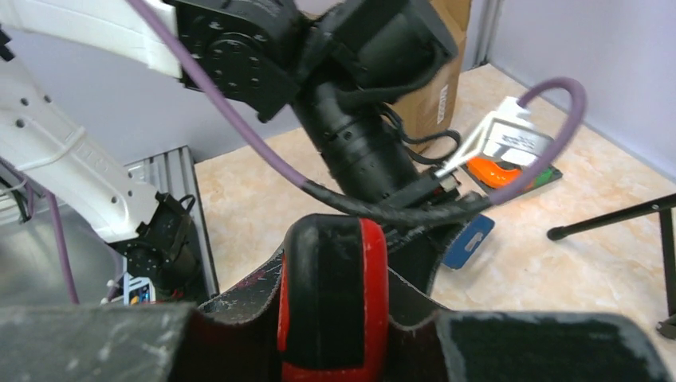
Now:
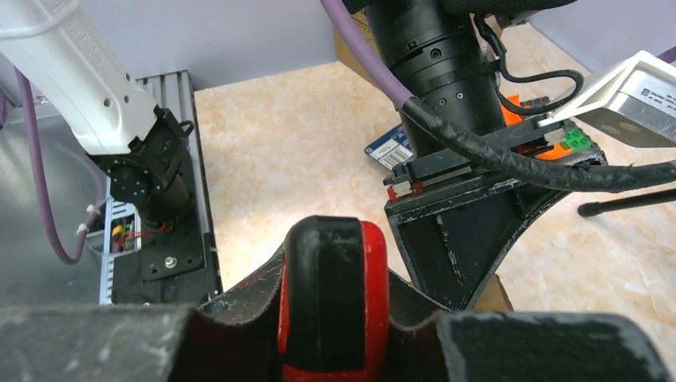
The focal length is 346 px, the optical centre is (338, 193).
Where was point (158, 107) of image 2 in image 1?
[158, 193]
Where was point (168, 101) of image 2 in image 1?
[172, 176]
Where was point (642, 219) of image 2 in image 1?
[607, 236]
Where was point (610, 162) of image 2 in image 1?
[574, 186]
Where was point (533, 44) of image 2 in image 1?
[495, 83]
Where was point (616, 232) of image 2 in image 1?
[585, 252]
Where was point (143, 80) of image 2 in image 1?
[150, 159]
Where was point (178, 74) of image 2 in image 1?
[179, 150]
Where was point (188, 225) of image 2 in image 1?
[196, 289]
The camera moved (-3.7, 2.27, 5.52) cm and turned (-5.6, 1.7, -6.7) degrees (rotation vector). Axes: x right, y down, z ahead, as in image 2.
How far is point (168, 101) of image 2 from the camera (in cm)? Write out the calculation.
Same point in image 1: (172, 176)
Lens distortion: small
Corrected for the turn = (172, 176) rotated by (5.6, -1.7, 6.7) degrees = (162, 121)
Disparity in y = 121 - 101 = 20 px
Pixels from centre = 121 - 193 = -72 px
Depth = (focal length * move down - pixels from centre * move ahead) / disparity = (346 * 2.27 - (-72) * 5.52) / 20 = (785.42 - (-397.44)) / 20 = 1182.86 / 20 = 59.1 cm
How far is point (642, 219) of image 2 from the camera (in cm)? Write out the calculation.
Same point in image 1: (607, 236)
Lens distortion: small
Corrected for the turn = (607, 236) rotated by (5.6, -1.7, 6.7) degrees = (583, 231)
Disparity in x = 583 - 642 = -59 px
Pixels from centre = 583 - 338 = 245 px
Depth = (focal length * move right - pixels from centre * move ahead) / disparity = (346 * (-3.7) - 245 * 5.52) / (-59) = (-1280.2 - 1352.4) / (-59) = -2632.6 / (-59) = 44.6 cm
